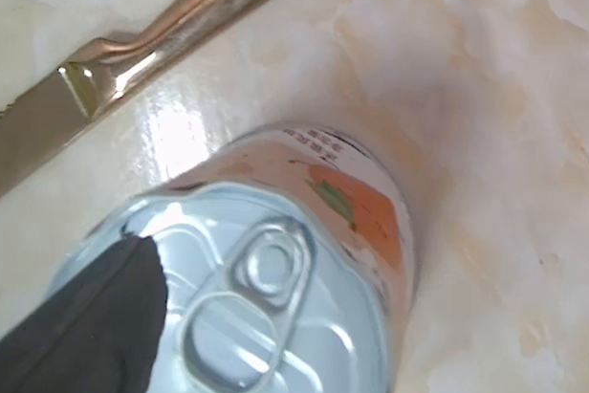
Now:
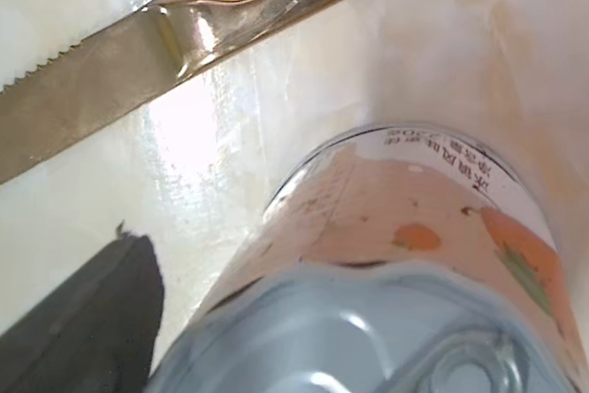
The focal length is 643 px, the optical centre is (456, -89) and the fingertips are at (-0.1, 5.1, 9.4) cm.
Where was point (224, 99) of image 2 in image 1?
[133, 130]
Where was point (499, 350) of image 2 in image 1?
[292, 234]
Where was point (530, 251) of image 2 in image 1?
[353, 190]
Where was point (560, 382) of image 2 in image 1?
[336, 252]
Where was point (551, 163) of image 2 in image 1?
[395, 137]
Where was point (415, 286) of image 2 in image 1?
[227, 196]
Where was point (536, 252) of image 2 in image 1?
[362, 194]
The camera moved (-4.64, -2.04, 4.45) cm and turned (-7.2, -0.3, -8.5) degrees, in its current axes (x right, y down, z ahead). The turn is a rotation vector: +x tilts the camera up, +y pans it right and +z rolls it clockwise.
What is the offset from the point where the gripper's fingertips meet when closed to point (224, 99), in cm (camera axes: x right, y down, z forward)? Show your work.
Match in image 1: (133, 130)
Lens distortion: small
Without the rotation = (133, 130) rotated by (7.2, 0.3, 8.5) degrees = (125, -5)
Parallax in y = -5 - 99 = -104 px
Pixels from centre = -5 - (-89) = 84 px
Depth = (focal length * move down - pixels from centre * move ahead) / parallax = (643 * (-2.04) - 84 * 4.45) / (-104) = (-1311.72 - 373.8) / (-104) = -1685.52 / (-104) = 16.2 cm
Right of the camera: about -5.9 cm
Down from the camera: about 4.5 cm
Offset = (right, down, depth) - fingertips = (-5.9, 4.5, 16.2) - (-0.1, 5.1, 9.4) = (-5.8, -0.6, 6.8) cm
Between the fingers? no
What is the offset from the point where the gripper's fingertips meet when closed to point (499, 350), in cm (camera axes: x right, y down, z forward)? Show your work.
Match in image 1: (292, 234)
Lens distortion: small
Without the rotation = (292, 234) rotated by (7.2, 0.3, 8.5) degrees = (266, 113)
Parallax in y = 113 - 350 = -237 px
Pixels from centre = 113 - (-89) = 202 px
Depth = (focal length * move down - pixels from centre * move ahead) / parallax = (643 * (-2.04) - 202 * 4.45) / (-237) = (-1311.72 - 898.9) / (-237) = -2210.62 / (-237) = 9.3 cm
Right of the camera: about 0.6 cm
Down from the camera: about 6.0 cm
Offset = (right, down, depth) - fingertips = (0.6, 6.0, 9.3) - (-0.1, 5.1, 9.4) = (0.7, 0.9, -0.1) cm
Between the fingers? yes
